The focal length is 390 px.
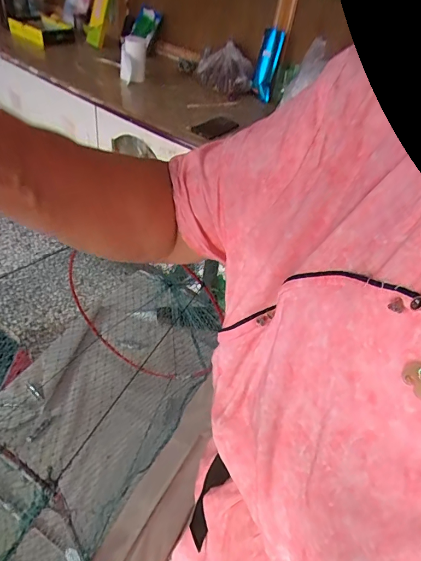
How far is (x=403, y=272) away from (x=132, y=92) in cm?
145.4

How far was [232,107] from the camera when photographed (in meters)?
1.371

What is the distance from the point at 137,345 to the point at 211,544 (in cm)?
29.9

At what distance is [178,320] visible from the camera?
538 mm

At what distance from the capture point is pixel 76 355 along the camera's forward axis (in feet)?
1.775

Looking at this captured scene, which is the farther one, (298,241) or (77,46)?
(77,46)

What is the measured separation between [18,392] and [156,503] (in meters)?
0.230

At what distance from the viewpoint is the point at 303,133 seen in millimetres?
242

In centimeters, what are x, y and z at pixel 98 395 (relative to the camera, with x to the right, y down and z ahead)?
(-17.0, 17.5, 58.9)

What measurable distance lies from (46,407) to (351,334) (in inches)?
16.95

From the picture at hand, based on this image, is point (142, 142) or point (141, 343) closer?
point (141, 343)

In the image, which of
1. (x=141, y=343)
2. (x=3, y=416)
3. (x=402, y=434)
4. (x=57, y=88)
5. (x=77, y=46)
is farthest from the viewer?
(x=77, y=46)

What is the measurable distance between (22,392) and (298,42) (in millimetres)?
1371

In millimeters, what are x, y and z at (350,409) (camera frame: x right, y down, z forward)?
(82, 76, 228)

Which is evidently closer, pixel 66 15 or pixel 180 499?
pixel 180 499

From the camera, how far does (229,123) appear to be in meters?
1.312

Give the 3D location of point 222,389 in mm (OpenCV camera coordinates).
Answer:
(9, 87, 310)

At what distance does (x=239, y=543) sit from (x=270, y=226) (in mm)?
273

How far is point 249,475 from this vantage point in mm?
310

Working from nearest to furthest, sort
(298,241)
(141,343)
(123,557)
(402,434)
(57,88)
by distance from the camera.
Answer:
(402,434), (298,241), (123,557), (141,343), (57,88)

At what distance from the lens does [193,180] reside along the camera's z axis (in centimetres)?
29.2

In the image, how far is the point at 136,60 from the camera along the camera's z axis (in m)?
1.428

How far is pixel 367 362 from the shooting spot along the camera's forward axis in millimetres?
225
